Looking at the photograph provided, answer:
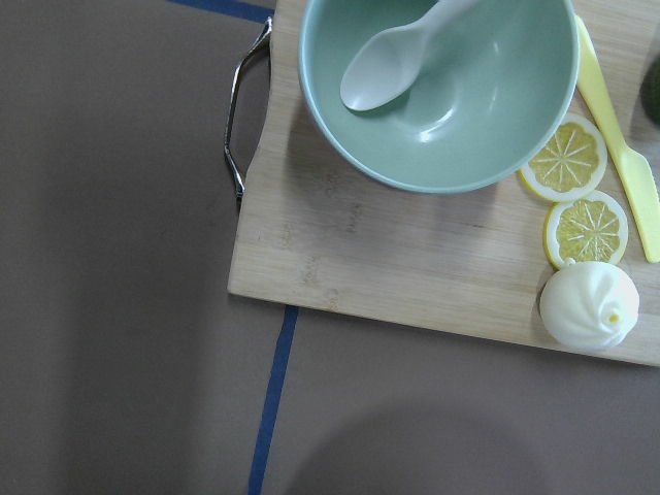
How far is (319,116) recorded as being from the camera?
23.3 cm

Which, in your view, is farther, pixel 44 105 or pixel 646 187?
pixel 646 187

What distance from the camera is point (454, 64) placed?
278 mm

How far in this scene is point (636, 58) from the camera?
1.028 ft

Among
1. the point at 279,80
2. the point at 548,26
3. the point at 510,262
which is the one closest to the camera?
the point at 548,26

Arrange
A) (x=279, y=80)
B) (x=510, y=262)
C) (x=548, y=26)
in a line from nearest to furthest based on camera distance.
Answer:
(x=548, y=26) → (x=279, y=80) → (x=510, y=262)

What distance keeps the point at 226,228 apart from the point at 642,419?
328mm

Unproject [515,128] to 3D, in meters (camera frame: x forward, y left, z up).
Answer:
(0.254, -0.099, 0.063)

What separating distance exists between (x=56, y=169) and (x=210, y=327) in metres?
0.140

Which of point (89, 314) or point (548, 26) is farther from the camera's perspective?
point (89, 314)

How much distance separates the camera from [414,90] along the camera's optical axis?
283mm

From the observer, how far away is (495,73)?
0.269 meters

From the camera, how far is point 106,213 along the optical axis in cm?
30.5

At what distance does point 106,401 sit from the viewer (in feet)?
1.034

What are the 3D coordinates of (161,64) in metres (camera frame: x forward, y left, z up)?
(0.300, 0.106, 0.114)

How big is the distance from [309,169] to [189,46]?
10.9cm

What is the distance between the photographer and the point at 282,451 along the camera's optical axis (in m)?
0.328

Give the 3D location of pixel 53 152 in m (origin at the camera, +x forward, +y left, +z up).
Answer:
(0.300, 0.175, 0.059)

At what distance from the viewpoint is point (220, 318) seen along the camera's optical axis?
0.316 meters

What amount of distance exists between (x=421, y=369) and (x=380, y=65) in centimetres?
20.0

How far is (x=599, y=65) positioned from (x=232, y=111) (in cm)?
24.2

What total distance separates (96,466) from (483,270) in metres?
0.291

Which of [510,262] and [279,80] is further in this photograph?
[510,262]
